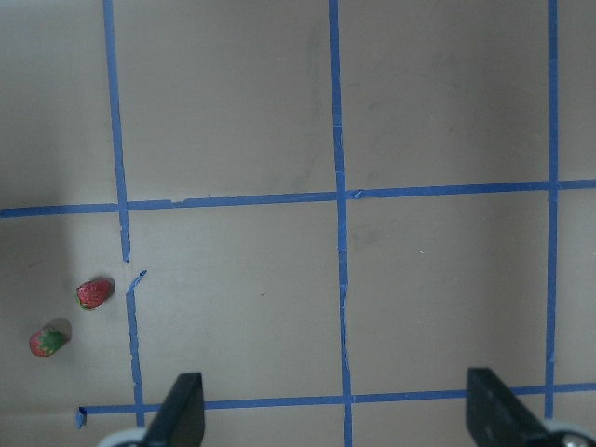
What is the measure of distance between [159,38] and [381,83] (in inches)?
9.58

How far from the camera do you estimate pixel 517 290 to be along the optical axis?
0.492 meters

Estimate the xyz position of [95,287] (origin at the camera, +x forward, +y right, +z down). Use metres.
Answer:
(0.471, -0.222, 0.068)

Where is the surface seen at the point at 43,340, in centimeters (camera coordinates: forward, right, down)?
(46.9, -27.9, 12.6)

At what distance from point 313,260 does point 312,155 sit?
0.117 meters

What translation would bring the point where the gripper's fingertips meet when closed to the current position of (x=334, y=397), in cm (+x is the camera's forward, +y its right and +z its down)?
(34.4, 2.9, 14.3)

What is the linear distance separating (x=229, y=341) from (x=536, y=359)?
35.7 cm

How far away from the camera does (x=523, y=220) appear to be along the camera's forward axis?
0.484m

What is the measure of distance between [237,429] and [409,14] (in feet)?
1.660

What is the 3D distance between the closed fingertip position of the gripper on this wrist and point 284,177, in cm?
33.9

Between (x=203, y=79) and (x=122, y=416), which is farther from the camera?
(x=122, y=416)

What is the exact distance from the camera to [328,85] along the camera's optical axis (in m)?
0.469

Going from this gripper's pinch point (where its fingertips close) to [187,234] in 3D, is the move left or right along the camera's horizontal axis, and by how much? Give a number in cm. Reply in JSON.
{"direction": "left", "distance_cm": 13.8}

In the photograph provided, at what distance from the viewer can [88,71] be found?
1.534 ft

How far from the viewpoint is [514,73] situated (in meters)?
0.468

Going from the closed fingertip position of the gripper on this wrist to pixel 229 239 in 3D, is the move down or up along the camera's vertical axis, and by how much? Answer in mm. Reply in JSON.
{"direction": "up", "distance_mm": 41}

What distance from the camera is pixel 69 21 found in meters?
0.462

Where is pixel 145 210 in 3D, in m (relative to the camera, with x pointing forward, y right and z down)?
(0.483, -0.171, -0.016)

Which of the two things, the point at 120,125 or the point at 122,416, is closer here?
the point at 120,125

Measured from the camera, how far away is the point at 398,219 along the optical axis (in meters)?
0.484

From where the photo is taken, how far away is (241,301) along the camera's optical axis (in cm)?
49.3

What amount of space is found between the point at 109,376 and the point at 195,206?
22.4 centimetres

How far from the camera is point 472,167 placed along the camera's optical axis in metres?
0.478

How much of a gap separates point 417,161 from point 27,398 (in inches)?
20.77
